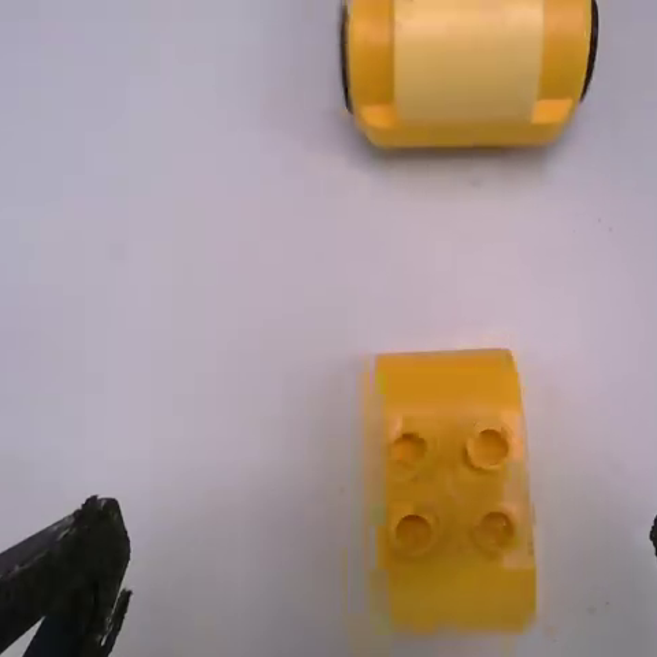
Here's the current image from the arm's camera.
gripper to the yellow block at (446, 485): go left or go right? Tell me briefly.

Right!

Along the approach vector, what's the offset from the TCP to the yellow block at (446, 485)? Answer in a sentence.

I'd say 0.013 metres.

